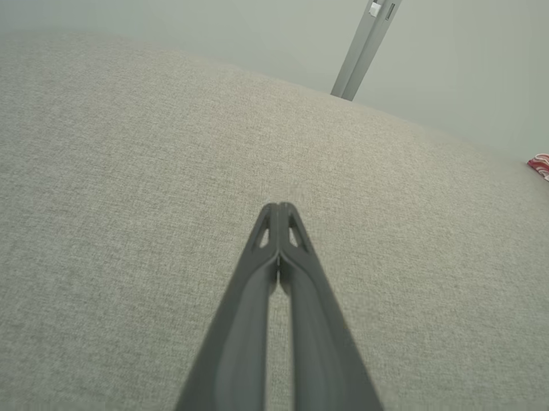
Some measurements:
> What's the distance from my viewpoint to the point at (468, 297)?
202 millimeters
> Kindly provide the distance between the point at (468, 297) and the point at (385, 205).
89 millimeters
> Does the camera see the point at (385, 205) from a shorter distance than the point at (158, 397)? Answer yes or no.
no
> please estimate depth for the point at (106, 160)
190 millimeters
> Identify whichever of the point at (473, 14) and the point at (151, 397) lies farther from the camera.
the point at (473, 14)
